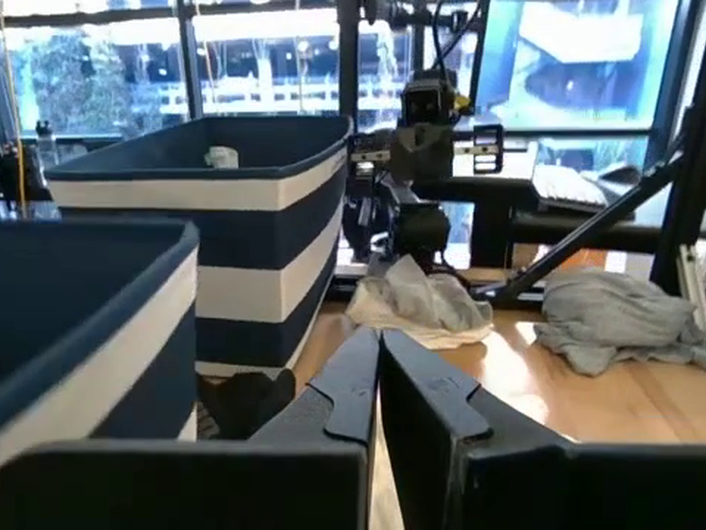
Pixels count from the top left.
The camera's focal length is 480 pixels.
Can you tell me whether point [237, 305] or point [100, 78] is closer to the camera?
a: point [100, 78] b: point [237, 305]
b
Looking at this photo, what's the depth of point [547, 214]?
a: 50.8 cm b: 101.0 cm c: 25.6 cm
b
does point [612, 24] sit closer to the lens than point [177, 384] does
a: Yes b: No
b
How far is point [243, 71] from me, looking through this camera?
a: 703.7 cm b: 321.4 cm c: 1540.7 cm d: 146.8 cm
b
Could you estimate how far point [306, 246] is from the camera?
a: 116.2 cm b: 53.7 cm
b
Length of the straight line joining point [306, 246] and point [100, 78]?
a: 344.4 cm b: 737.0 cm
a
